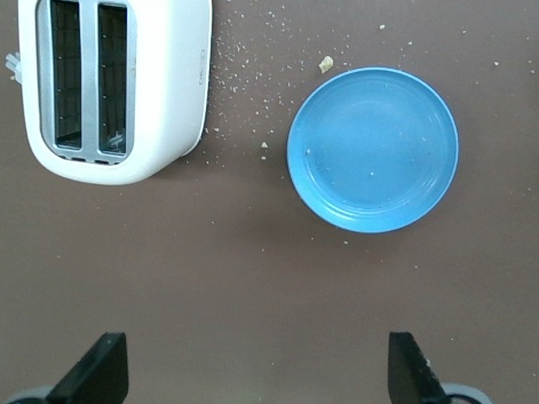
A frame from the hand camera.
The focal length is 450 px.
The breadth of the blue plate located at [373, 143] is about 19.7 cm.
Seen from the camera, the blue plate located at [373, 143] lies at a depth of 53.4 cm.
